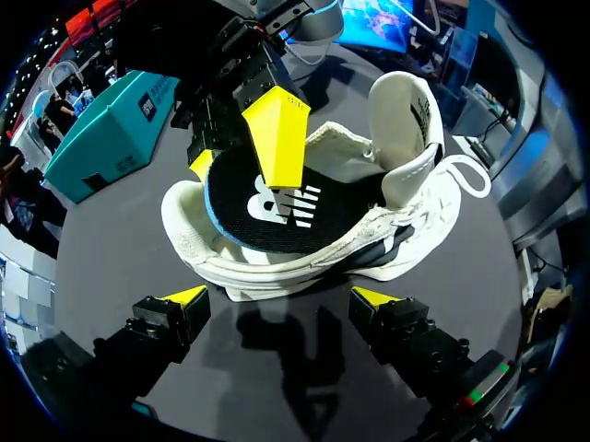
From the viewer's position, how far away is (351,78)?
0.373 meters

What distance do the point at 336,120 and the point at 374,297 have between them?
292 millimetres

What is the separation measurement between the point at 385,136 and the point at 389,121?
1.3cm

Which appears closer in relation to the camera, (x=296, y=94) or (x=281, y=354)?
(x=296, y=94)

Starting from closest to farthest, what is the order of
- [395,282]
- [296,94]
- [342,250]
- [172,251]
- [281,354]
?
1. [296,94]
2. [342,250]
3. [281,354]
4. [395,282]
5. [172,251]

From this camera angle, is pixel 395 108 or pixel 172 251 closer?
pixel 395 108

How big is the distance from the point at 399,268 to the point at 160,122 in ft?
1.605

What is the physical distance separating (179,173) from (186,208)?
21.1cm

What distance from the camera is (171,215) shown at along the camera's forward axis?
0.088 meters

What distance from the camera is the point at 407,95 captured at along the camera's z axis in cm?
6.4

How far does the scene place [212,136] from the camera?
10.0cm

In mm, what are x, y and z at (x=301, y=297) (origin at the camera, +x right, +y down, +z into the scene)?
(14, 77, 179)

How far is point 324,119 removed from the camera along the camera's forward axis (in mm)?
293

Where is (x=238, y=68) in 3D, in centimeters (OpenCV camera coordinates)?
(-2.9, -8.8, 8.5)

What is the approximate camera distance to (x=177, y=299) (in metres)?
0.081

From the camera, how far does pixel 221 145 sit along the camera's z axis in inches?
4.01

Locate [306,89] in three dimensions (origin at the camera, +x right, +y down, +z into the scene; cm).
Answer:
(3.9, -27.4, 34.5)

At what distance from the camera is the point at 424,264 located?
0.179 meters

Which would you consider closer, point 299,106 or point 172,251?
point 299,106

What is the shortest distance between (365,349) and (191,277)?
20.0 cm

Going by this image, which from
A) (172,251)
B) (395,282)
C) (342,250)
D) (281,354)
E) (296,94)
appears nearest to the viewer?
(296,94)

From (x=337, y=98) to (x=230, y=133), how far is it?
0.320 meters

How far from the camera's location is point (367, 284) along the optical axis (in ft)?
0.586
